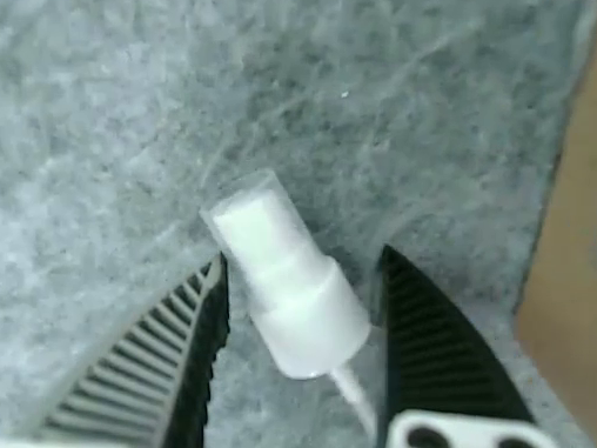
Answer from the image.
1. What's nearer the camera in this picture, the bench near 88,66 or the surface at 535,261?
the bench near 88,66
2. So how far away from us is the surface at 421,57 in this picture? Write numbers in words.
four inches
3. Camera-to-surface at 469,134 range? Write numbers in words.
four inches
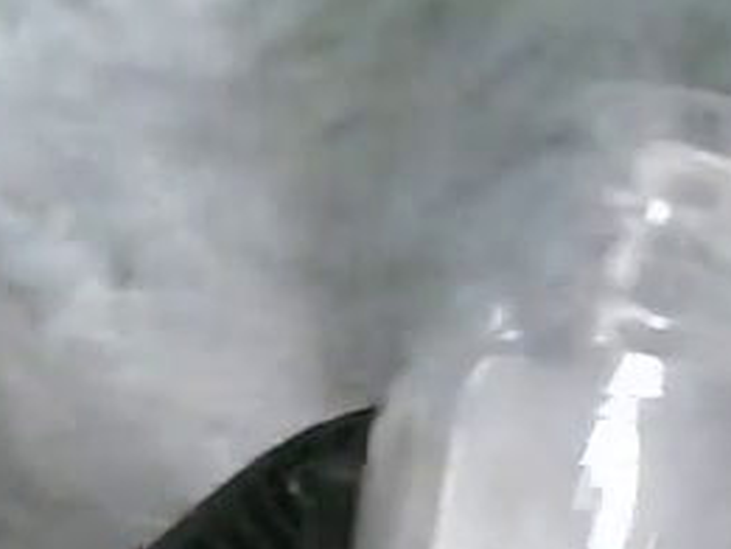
4. So how far away from us is the surface at 236,222 in this picture? Write numbers in words.
five inches
5. Camera-to-surface at 225,161 range? Write numbers in words.
five inches
